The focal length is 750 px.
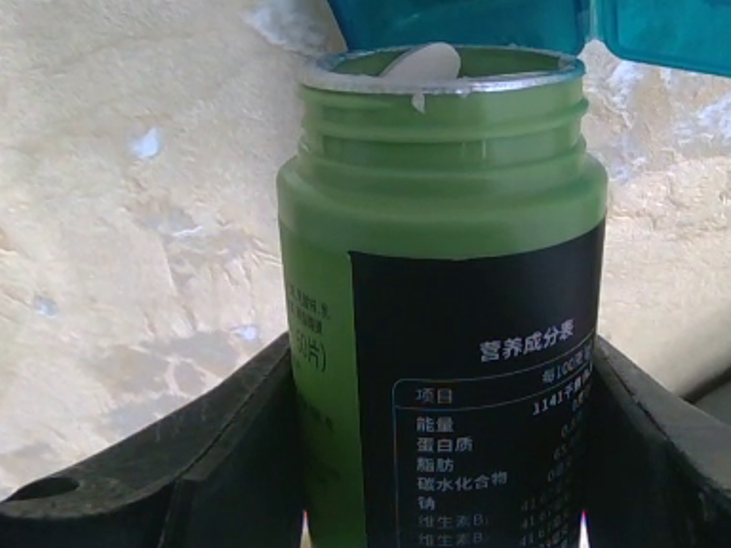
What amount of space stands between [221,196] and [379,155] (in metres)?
0.093

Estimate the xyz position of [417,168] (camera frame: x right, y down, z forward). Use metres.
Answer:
(0.006, -0.013, 0.091)

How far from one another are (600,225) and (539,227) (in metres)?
0.016

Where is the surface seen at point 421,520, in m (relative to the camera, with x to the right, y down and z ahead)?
(0.008, 0.036, 0.109)

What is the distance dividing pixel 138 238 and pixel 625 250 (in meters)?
0.127

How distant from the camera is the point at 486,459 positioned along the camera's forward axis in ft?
0.342

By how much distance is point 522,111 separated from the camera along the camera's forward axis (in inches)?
3.47

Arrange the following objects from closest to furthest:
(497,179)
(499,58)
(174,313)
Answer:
(497,179) → (499,58) → (174,313)

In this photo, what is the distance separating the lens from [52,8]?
13.9cm

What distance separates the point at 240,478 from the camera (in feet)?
0.309

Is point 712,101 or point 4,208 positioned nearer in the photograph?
point 712,101

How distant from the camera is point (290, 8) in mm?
139

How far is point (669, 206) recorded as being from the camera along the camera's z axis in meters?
0.187

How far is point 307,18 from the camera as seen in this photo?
0.462 ft

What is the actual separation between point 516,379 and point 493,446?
10 millimetres

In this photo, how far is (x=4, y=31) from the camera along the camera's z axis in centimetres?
14.2

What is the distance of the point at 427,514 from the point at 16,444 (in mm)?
212

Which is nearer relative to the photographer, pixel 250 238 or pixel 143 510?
pixel 143 510

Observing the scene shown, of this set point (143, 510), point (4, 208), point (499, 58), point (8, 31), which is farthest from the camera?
point (4, 208)

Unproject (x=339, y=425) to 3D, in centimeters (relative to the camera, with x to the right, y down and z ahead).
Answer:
(-0.3, 2.2, 10.9)

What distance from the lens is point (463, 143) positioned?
0.089 meters

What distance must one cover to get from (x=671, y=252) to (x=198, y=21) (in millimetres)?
138

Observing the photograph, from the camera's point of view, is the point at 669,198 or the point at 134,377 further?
the point at 134,377
